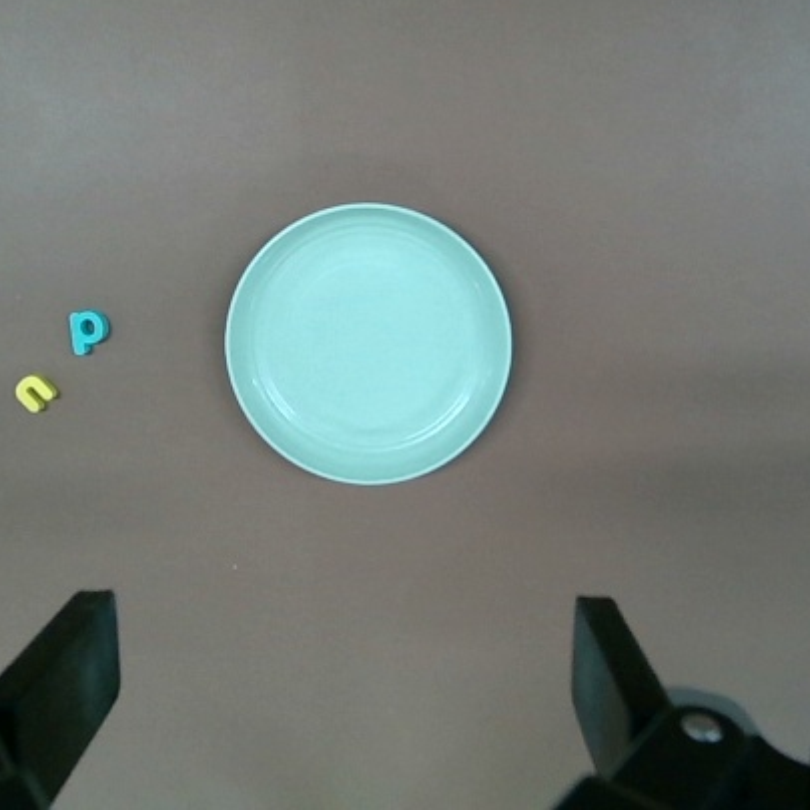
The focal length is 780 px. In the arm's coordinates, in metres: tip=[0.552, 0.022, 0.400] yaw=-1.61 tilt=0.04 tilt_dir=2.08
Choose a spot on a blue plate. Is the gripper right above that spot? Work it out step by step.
Blue plate: pixel (369, 319)
Where the gripper would land: (402, 339)
Offset right in the picture ≈ -0.023 m
Offset up in the picture ≈ 0.015 m
Picture right, in the arm's axes = (cos(yaw), sin(yaw)) = (cos(-1.61), sin(-1.61)) = (-0.039, -0.999)
Picture up, in the arm's axes = (-sin(yaw), cos(yaw)) = (0.999, -0.039)
Move = offset right · picture right + offset up · picture up = -0.023 · (-0.039, -0.999) + 0.015 · (0.999, -0.039) = (0.016, 0.022) m
Target = tip + move = (0.552, 0.022) + (0.016, 0.022) = (0.568, 0.044) m
Length of the move = √(0.016² + 0.022²) = 0.027 m
Lined up (within 0.02 m)? 0.027 ≥ 0.02, so no
